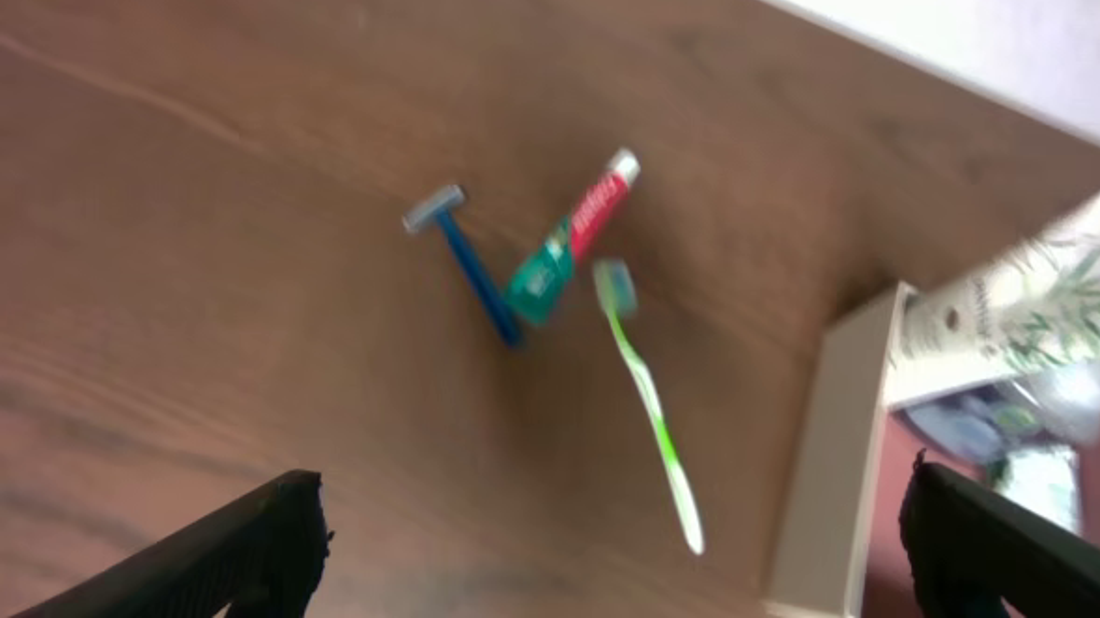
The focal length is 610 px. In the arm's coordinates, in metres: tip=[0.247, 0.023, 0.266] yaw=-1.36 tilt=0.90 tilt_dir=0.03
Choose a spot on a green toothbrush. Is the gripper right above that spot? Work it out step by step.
Green toothbrush: pixel (611, 275)
Going straight down, the gripper lands at: (484, 538)
Gap right in the picture ≈ 0.070 m
Gap up in the picture ≈ 0.168 m
Picture right, in the arm's axes = (cos(yaw), sin(yaw)) = (cos(-1.36), sin(-1.36)) = (0.209, -0.978)
Picture up, in the arm's axes = (-sin(yaw), cos(yaw)) = (0.978, 0.209)
Move = gap right · picture right + gap up · picture up = 0.070 · (0.209, -0.978) + 0.168 · (0.978, 0.209) = (0.179, -0.033) m
Goal = tip + move = (0.247, 0.023) + (0.179, -0.033) = (0.426, -0.010) m
Length of the move = √(0.179² + (-0.033)²) = 0.182 m
Lined up (within 0.02 m)? 0.182 ≥ 0.02, so no
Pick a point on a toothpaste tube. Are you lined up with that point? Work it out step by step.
Toothpaste tube: pixel (542, 279)
Going straight down, the gripper lands at: (484, 538)
Gap right in the picture ≈ 0.023 m
Gap up in the picture ≈ 0.161 m
Picture right, in the arm's axes = (cos(yaw), sin(yaw)) = (cos(-1.36), sin(-1.36)) = (0.209, -0.978)
Picture up, in the arm's axes = (-sin(yaw), cos(yaw)) = (0.978, 0.209)
Move = gap right · picture right + gap up · picture up = 0.023 · (0.209, -0.978) + 0.161 · (0.978, 0.209) = (0.162, 0.011) m
Goal = tip + move = (0.247, 0.023) + (0.162, 0.011) = (0.409, 0.034) m
Length of the move = √(0.162² + 0.011²) = 0.162 m
Lined up (within 0.02 m)? 0.162 ≥ 0.02, so no
